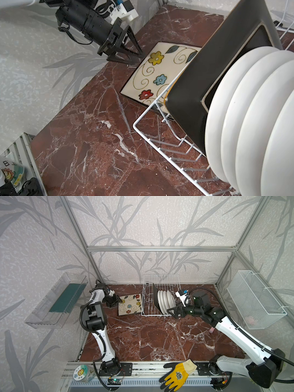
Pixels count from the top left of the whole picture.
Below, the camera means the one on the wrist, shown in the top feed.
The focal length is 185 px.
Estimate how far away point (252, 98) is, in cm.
20.9
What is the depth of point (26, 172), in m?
0.571
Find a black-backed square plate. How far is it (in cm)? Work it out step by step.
Position in the image: (210, 70)
Endpoints: (182, 129), (268, 11)
Span in pixels = sqrt((268 - 182)**2 + (129 - 11)**2) = 146 px
Physical span ~ 19.0 cm
Depth = focal length * physical span / span in pixels = 185 * 19.0 / 146 = 24.1 cm
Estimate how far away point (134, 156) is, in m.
0.450
